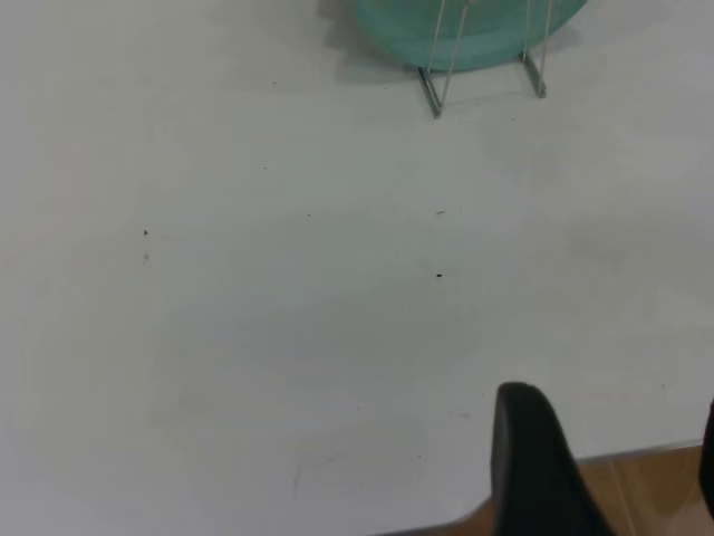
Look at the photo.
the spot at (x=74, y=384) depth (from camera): 15.6 inches.
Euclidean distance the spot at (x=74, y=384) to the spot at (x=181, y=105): 8.5 inches.
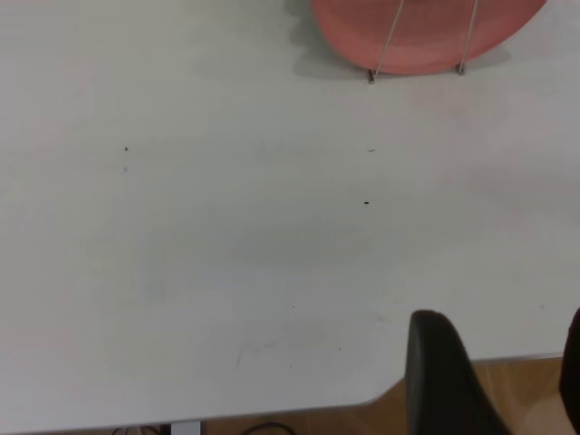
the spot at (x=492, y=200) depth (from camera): 15.6 inches.
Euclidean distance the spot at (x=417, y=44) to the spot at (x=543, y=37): 4.3 inches.
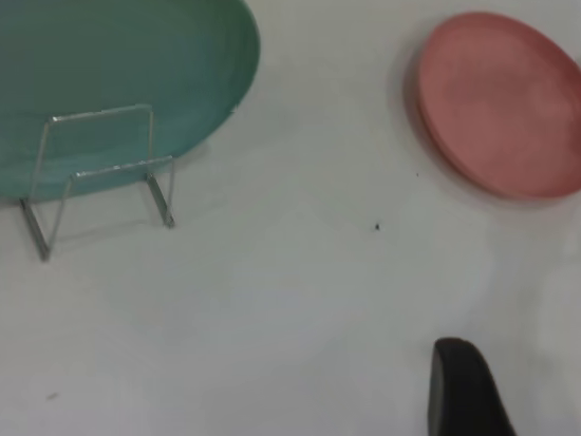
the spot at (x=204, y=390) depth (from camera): 13.2 inches.
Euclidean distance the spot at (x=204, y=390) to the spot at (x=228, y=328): 1.4 inches.
